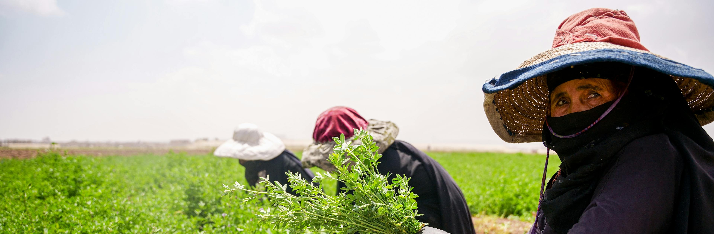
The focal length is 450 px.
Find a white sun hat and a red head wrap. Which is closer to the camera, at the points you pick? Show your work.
White sun hat: pixel (250, 144), depth ≈ 276.4 cm
Red head wrap: pixel (598, 28), depth ≈ 95.9 cm
Comparison: 95.9 < 276.4
Closer to the camera: red head wrap
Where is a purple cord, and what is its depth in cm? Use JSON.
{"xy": [600, 116], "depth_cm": 91.3}
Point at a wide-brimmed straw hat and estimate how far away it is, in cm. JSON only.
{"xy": [345, 127], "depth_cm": 164.8}
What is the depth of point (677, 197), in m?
0.817
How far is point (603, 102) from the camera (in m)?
0.926
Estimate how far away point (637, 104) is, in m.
0.893
